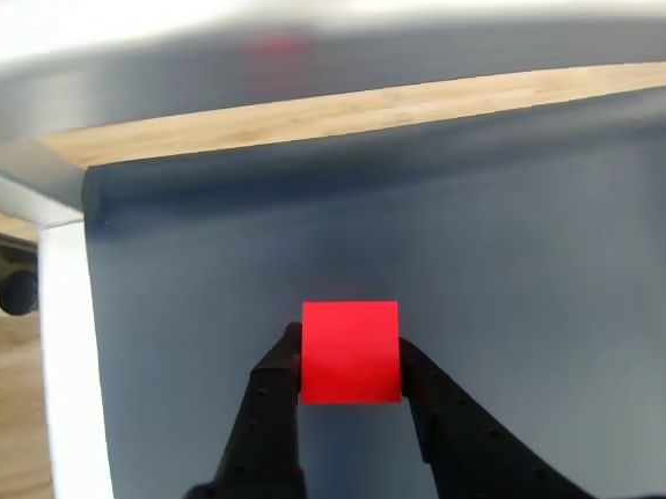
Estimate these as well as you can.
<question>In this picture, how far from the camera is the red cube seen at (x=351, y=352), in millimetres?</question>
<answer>110</answer>
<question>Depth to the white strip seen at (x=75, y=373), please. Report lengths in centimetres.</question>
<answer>13.6</answer>
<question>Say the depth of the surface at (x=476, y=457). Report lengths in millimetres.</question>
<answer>65</answer>
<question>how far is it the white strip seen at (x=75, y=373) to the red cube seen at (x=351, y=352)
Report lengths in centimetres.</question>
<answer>13.4</answer>
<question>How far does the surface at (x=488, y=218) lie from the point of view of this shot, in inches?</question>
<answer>6.7</answer>
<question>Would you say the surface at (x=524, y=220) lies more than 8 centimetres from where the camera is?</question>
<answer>yes</answer>
